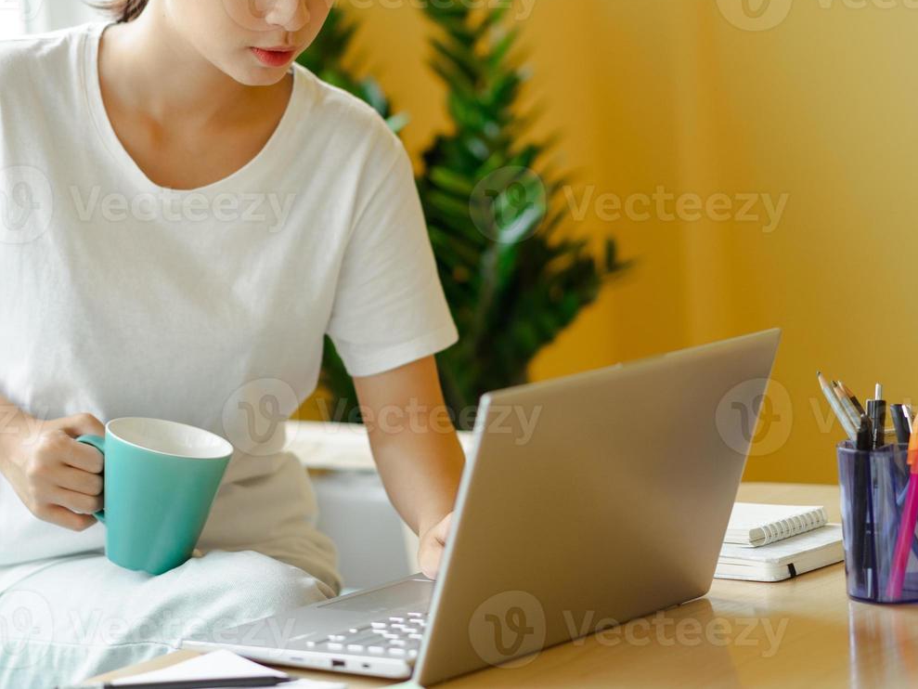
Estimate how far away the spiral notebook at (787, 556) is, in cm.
255.5
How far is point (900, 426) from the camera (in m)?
2.479
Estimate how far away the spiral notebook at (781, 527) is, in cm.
259.8
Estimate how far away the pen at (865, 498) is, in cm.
246.4
